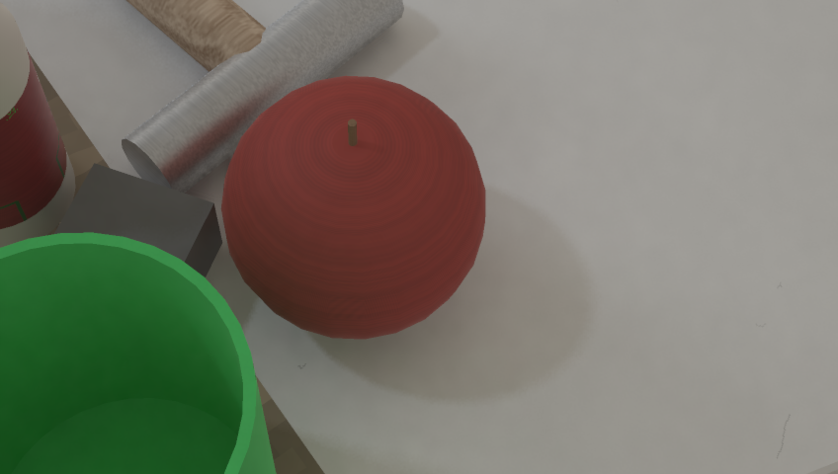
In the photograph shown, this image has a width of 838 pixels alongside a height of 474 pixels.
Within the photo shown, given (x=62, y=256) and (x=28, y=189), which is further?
(x=28, y=189)

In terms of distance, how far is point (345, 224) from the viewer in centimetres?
37.1

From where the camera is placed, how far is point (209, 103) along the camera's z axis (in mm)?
441

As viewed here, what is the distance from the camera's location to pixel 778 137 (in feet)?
1.551

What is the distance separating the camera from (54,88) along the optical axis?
1.554 feet

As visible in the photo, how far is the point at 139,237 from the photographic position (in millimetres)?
415

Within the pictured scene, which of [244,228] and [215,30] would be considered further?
[215,30]

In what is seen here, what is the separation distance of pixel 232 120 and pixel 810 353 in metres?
0.207

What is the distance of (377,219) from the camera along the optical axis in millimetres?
372

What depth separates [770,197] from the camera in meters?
0.461

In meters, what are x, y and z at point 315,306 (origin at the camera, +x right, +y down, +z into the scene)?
(-0.030, 0.020, 0.384)

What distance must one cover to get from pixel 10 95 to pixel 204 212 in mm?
71

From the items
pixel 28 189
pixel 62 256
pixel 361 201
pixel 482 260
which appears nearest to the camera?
pixel 62 256

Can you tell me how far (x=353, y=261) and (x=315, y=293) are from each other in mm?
16

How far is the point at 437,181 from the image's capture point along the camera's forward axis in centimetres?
38.0

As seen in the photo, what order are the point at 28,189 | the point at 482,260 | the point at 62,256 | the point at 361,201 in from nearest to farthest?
the point at 62,256, the point at 361,201, the point at 28,189, the point at 482,260

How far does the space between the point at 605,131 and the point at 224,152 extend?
0.135 metres

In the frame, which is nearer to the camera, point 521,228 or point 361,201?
point 361,201

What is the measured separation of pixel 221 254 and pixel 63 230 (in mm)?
54

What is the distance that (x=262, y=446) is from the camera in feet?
1.056

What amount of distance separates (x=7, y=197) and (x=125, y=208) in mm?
37

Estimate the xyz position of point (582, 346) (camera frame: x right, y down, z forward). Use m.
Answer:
(0.054, 0.036, 0.431)

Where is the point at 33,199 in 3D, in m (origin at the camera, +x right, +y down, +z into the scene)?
(-0.124, -0.012, 0.425)
